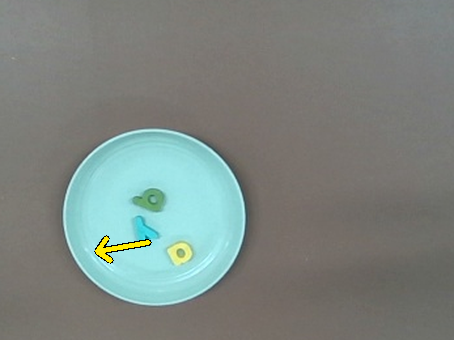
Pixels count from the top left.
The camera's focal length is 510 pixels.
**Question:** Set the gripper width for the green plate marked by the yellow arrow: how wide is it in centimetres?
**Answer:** 20.1 cm

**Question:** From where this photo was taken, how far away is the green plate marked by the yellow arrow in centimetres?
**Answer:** 58.0 cm

